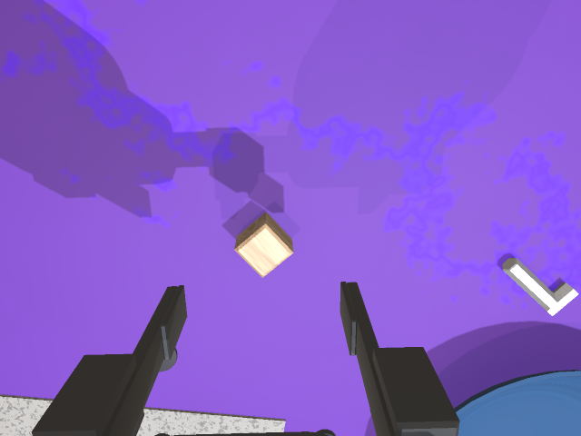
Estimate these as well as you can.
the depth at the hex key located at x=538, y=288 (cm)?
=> 24.5
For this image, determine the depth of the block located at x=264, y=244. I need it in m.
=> 0.217
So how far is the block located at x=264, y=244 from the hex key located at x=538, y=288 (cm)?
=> 15.5
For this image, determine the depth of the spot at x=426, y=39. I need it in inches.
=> 8.2
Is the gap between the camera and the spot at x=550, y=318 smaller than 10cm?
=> No.
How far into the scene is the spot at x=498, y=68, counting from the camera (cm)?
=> 21.4
